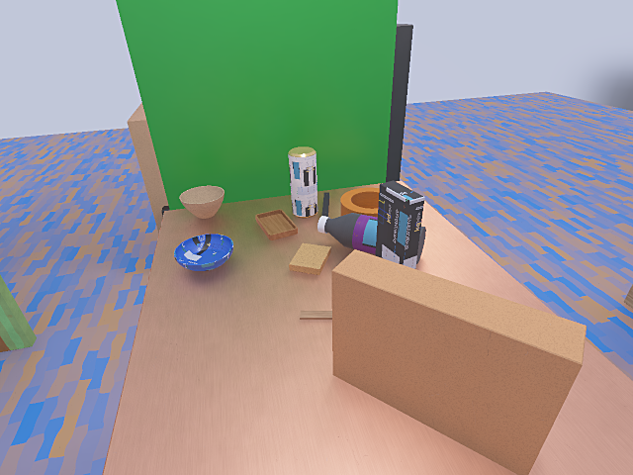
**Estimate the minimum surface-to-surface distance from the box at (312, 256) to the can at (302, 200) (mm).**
112

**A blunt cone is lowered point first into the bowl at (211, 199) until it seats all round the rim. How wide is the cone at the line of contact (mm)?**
86

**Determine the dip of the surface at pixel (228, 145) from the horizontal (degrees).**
90

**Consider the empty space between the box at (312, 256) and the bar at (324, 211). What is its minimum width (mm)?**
93

